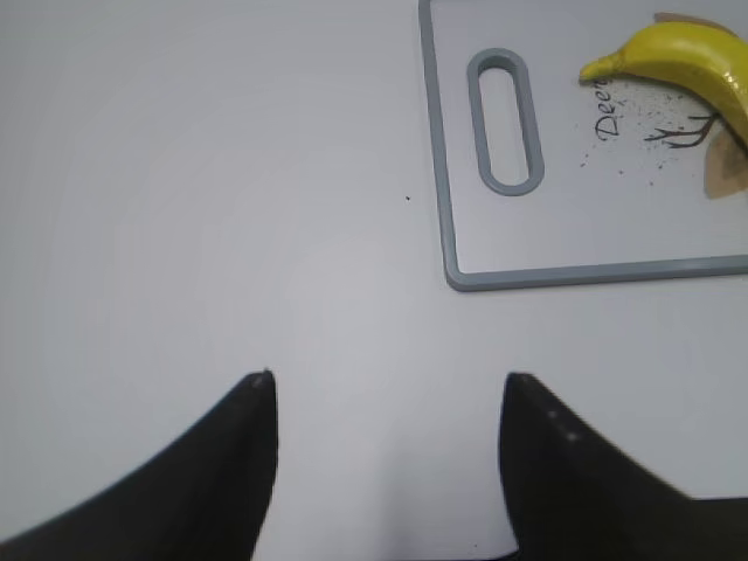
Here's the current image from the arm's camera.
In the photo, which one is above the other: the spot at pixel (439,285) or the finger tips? the spot at pixel (439,285)
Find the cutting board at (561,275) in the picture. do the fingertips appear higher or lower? lower
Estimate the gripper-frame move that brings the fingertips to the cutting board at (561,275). 10.4 cm to the right, 5.1 cm down, 21.1 cm forward
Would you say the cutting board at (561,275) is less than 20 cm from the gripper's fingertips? no
